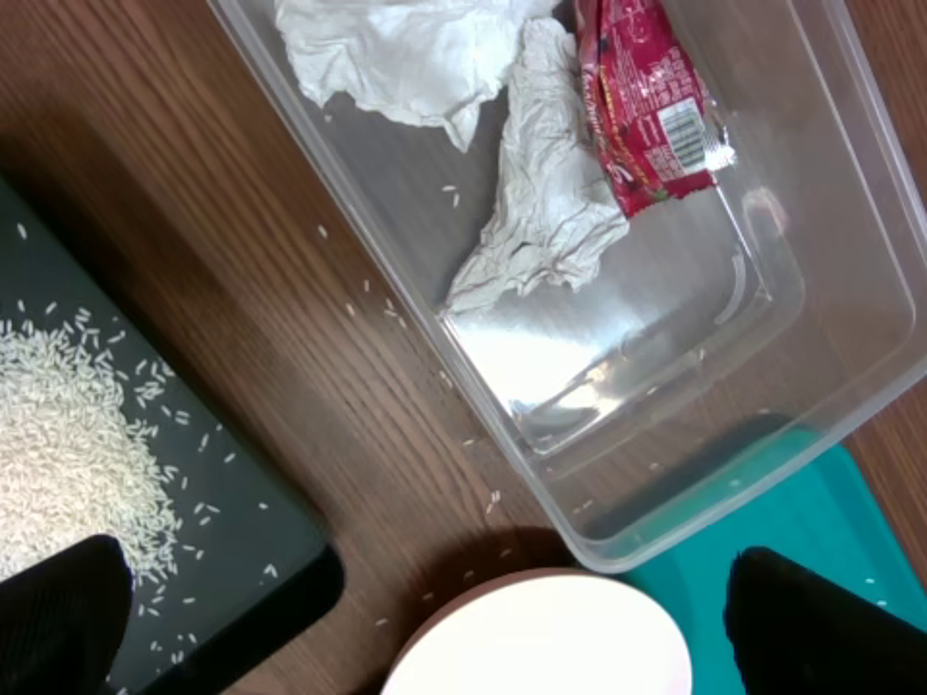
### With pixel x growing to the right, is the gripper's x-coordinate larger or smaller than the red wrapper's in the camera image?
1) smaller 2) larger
1

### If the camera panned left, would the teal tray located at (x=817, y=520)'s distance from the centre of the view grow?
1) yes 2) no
1

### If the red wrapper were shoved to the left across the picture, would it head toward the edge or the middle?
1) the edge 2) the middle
2

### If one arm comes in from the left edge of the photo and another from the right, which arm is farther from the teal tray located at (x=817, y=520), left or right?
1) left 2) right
1

